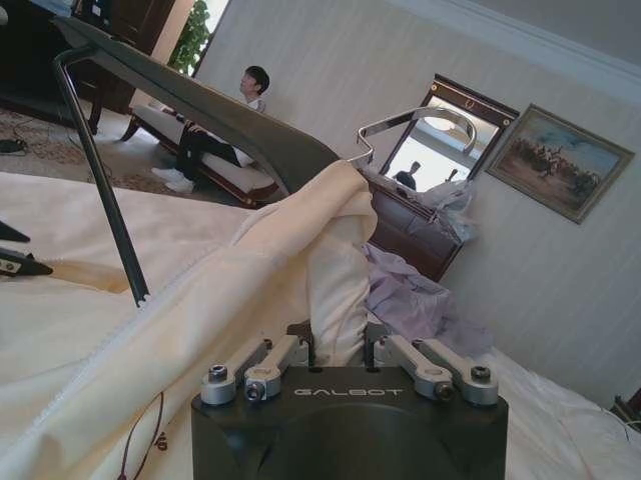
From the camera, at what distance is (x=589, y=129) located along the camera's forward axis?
2867mm

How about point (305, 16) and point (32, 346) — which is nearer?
point (32, 346)

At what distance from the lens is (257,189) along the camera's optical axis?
308.8 cm

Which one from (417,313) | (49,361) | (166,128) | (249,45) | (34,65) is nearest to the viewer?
(49,361)

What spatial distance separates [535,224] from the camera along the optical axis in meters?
3.01

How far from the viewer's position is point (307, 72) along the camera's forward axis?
3.71 metres

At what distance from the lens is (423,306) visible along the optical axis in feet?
3.26

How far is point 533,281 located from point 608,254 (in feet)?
1.74

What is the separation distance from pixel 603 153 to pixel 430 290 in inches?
102.09

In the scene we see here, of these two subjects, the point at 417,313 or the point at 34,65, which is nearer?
the point at 417,313

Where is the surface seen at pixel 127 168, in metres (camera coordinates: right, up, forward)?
(-1.445, 0.567, 2.984)

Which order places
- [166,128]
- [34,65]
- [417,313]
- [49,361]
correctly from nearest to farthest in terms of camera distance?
1. [49,361]
2. [417,313]
3. [34,65]
4. [166,128]

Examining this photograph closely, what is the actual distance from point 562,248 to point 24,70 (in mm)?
4094

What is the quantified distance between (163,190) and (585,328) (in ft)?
10.87

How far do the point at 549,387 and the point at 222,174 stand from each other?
2.68 meters

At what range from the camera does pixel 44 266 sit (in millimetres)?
406

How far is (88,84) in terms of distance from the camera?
326.6 centimetres

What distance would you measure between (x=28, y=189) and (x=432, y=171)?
3.08 m

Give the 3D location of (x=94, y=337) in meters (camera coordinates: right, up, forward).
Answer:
(-0.203, -0.087, 0.356)

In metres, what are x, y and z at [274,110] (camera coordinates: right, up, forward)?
(-0.409, 1.291, 3.827)

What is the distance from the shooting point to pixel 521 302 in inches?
120.05

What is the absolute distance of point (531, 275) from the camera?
118.91 inches
